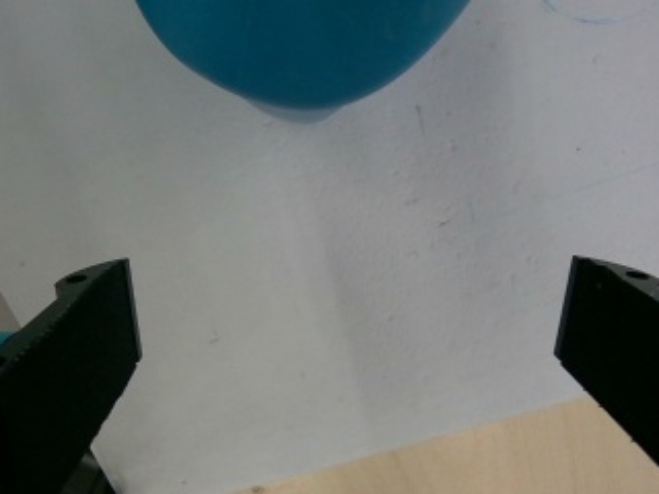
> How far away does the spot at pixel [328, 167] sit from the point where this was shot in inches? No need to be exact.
roughly 9 inches
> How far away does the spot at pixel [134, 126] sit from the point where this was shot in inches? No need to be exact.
roughly 8 inches
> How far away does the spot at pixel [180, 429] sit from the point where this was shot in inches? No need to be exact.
roughly 10 inches
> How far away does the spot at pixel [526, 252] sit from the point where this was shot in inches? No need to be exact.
roughly 9 inches
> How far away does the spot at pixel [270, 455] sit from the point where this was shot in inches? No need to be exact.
roughly 10 inches
